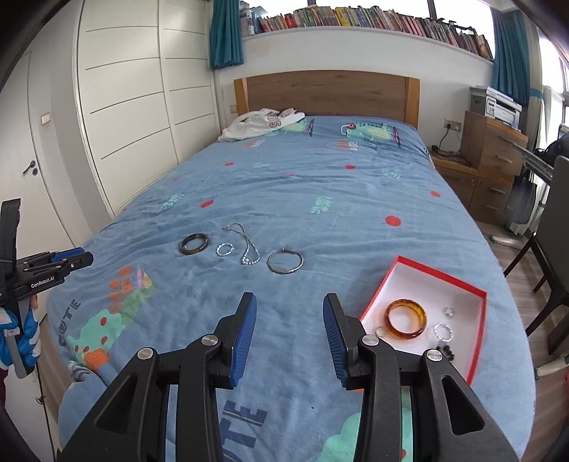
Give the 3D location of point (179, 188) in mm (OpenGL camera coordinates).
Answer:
(-446, 219, -791)

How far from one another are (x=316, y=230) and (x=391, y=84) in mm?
1557

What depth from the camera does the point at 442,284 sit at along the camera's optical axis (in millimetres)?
332

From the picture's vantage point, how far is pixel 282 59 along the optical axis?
4.487 ft

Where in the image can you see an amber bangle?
(406,318)

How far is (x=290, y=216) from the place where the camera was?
0.557 metres

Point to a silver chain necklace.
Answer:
(245, 245)

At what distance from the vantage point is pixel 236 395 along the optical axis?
0.802 feet

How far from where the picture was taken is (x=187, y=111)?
143.1cm

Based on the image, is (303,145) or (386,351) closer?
(386,351)

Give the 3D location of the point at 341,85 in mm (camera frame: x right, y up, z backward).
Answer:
(408, 1225, -1361)

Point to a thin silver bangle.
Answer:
(285, 261)

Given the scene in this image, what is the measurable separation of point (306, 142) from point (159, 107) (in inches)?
43.17

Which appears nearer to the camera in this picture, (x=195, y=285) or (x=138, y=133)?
(x=195, y=285)

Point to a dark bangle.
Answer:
(194,243)

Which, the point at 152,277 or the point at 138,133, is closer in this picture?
the point at 152,277

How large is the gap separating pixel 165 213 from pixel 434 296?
764mm

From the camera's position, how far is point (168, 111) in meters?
1.231

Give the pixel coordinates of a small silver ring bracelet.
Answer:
[225,250]

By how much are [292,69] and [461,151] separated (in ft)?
5.213

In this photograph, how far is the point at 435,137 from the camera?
1.385m

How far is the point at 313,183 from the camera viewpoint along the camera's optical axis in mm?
714
